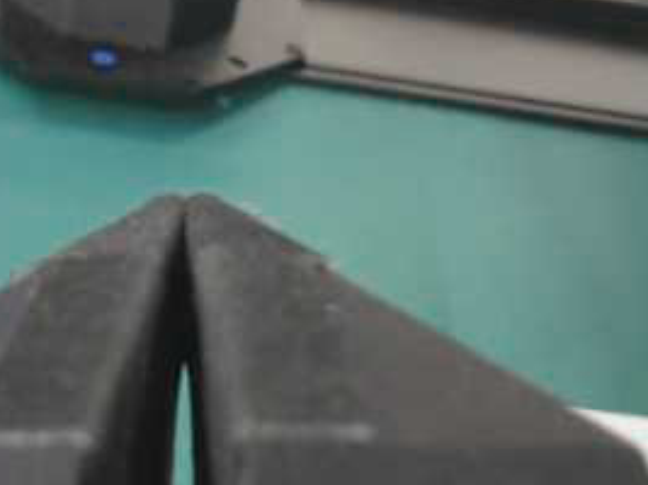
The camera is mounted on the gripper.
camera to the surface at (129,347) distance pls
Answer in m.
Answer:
0.112 m.
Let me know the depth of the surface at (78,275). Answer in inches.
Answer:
5.0 in.
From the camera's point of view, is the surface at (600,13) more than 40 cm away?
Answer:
Yes.
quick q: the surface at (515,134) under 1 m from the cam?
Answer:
Yes.
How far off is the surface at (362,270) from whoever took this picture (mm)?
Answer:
691 mm.
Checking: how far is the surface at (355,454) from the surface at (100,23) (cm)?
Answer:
69.5 cm.
